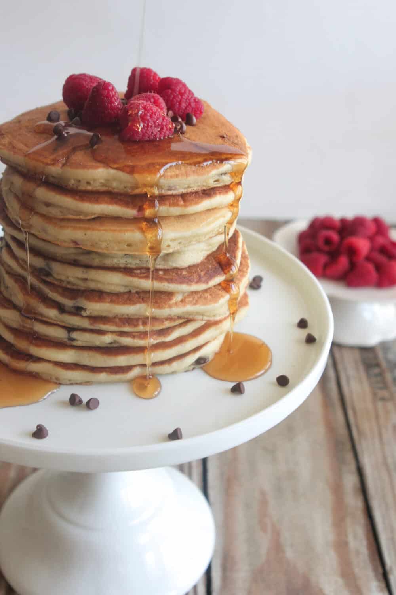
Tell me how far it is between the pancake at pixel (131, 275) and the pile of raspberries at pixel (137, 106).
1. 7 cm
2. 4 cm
1
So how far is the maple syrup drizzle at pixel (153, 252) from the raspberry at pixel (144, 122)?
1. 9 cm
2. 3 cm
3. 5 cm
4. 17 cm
3
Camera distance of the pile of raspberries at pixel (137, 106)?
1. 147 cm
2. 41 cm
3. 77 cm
2
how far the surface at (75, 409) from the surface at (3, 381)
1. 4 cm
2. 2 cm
1
